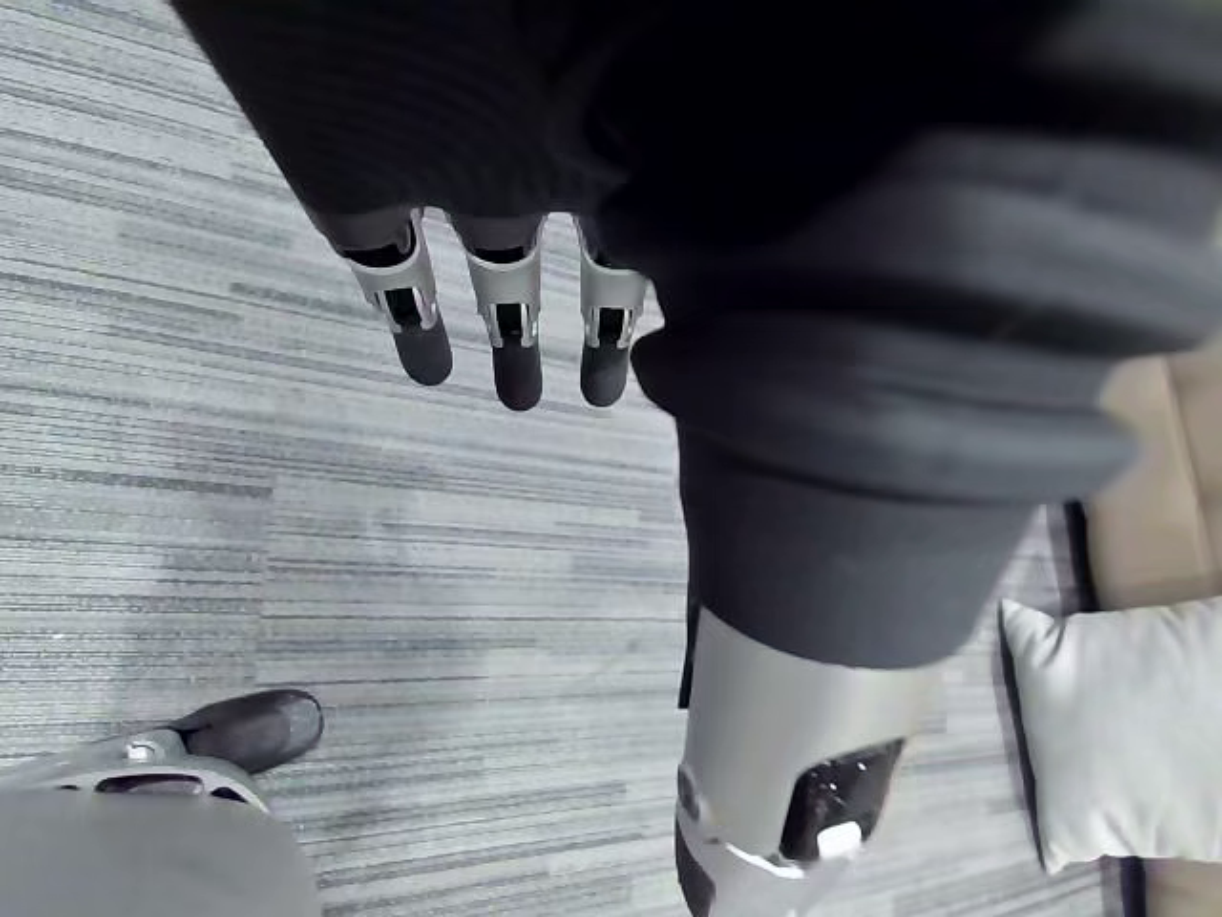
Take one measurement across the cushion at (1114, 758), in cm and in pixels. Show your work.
True span ≈ 40.2 cm
Endpoints: (1112, 612), (1116, 854)
Apparent span = sqrt((1116 - 1112)^2 + (854 - 612)^2) = 242 px
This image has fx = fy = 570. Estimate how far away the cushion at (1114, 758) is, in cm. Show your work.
Depth = focal length * true span / apparent span = 570 * 40.2 / 242 = 94.7 cm
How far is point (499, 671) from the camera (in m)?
0.606
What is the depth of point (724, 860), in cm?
8.5
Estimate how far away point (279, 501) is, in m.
0.550
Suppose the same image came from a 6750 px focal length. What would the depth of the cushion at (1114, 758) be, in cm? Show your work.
Depth = focal length * true span / apparent span = 6750 * 40.2 / 242 = 1121.3 cm
